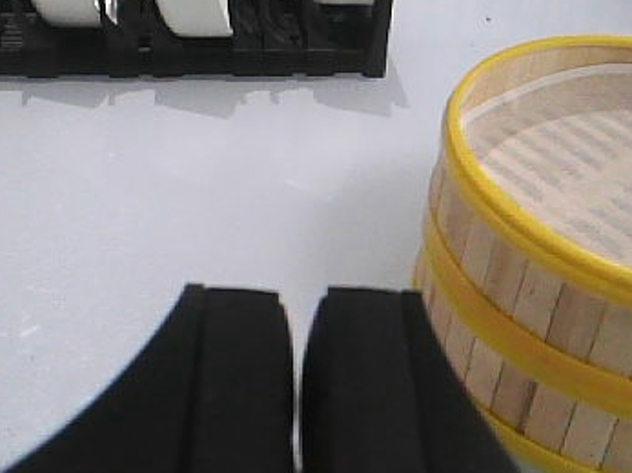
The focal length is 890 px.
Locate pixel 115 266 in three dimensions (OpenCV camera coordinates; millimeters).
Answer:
(-116, 17, 521)

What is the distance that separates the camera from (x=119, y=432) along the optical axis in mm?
83

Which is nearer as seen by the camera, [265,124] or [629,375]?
[629,375]

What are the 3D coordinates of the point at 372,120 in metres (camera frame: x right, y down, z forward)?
(0.042, -0.086, 0.657)

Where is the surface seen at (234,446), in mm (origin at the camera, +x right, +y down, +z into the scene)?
(-8, 19, 84)

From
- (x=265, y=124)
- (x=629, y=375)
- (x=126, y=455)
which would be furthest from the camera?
(x=265, y=124)

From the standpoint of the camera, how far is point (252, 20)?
2.321 feet

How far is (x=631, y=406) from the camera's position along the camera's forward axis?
15.35 inches

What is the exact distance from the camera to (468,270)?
16.37 inches

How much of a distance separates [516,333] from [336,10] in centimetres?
37.6

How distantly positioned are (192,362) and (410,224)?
480 mm

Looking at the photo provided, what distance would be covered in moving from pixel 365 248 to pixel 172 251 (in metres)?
0.12

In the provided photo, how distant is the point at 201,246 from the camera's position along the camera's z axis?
0.54 meters

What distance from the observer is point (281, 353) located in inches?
3.89

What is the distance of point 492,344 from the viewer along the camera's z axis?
0.42 meters

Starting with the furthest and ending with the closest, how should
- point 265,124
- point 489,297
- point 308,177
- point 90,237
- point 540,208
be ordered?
point 265,124, point 308,177, point 90,237, point 540,208, point 489,297

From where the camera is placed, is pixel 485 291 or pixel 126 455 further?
pixel 485 291

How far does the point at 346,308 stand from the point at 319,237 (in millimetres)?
447

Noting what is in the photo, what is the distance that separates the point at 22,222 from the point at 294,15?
300 millimetres

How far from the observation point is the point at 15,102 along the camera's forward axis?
2.115 feet

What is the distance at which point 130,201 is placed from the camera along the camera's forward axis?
0.57m

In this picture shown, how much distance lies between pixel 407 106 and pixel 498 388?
29.9 cm

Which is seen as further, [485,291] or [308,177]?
[308,177]
